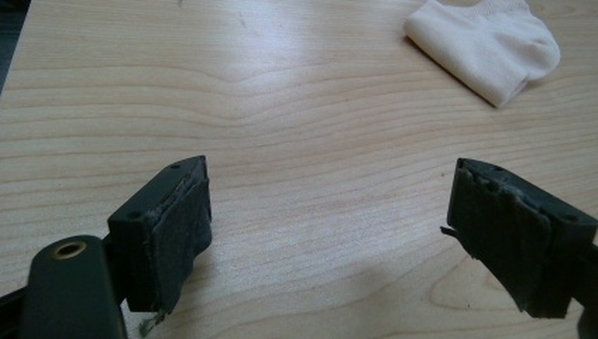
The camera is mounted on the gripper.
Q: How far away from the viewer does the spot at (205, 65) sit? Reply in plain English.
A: 15.4cm.
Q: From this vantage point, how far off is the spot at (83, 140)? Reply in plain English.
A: Roughly 11.7cm from the viewpoint.
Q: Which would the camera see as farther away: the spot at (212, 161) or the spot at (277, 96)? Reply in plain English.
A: The spot at (277, 96) is farther.
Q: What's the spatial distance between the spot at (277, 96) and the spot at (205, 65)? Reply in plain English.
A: roughly 4.0cm
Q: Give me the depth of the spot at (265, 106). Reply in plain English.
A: Estimated at 14.7cm.
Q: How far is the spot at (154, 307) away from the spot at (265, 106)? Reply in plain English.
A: Somewhere around 10.2cm.
